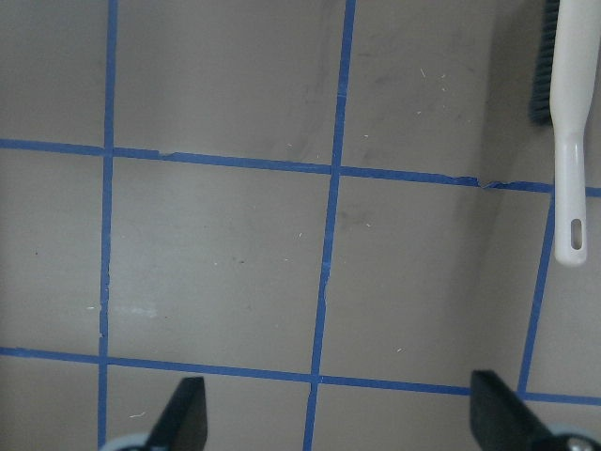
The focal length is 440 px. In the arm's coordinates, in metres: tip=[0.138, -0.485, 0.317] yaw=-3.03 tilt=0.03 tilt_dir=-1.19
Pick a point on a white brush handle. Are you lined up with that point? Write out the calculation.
White brush handle: at (578, 21)
Spot straight below the gripper: (318, 256)
Offset right in the image ≈ 0.235 m
Offset up in the image ≈ 0.217 m
Image right, in the arm's axes = (cos(yaw), sin(yaw)) = (cos(-3.03), sin(-3.03)) = (-0.994, -0.111)
Image up, in the arm's axes = (-sin(yaw), cos(yaw)) = (0.111, -0.994)
Move = offset right * image right + offset up * image up = 0.235 * (-0.994, -0.111) + 0.217 * (0.111, -0.994) = (-0.210, -0.242) m
New position = tip + move = (0.138, -0.485) + (-0.210, -0.242) = (-0.072, -0.727) m
Length of the move = sqrt((-0.210)^2 + (-0.242)^2) = 0.320 m
Lined up (within 0.02 m)? 0.320 >= 0.02, so no
